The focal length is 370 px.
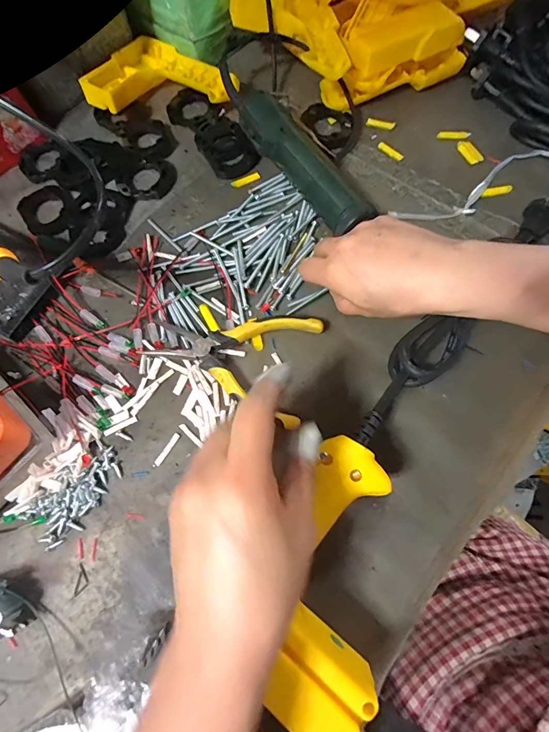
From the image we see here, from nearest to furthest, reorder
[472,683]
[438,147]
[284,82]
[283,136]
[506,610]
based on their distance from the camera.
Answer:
[472,683] → [506,610] → [283,136] → [438,147] → [284,82]

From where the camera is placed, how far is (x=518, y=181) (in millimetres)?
391

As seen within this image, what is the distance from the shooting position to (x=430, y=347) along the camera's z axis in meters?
0.312

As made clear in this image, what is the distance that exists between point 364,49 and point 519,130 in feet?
0.592

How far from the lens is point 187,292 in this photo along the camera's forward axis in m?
0.350

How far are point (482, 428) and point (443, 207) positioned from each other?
0.219 m

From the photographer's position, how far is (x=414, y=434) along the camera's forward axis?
0.970 feet

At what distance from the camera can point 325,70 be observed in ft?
1.203

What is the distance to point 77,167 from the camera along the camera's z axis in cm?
40.5

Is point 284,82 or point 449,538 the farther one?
point 284,82

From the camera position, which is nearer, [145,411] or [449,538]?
[449,538]

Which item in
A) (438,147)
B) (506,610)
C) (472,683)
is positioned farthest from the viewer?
(438,147)

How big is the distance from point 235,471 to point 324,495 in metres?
0.095

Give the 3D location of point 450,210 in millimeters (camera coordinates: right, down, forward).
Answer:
(174, -154, 368)

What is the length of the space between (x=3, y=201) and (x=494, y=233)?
51.2 cm

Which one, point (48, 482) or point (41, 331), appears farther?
point (41, 331)

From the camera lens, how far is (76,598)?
0.884ft

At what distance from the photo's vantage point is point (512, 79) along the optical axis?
1.257ft

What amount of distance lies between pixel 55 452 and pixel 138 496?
0.247ft

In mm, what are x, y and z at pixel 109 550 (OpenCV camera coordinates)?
(-123, 138, 278)

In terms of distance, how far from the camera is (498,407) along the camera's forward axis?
0.303 m

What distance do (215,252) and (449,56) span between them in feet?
1.151

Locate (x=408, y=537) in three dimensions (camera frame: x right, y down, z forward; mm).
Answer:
(97, 124, 270)
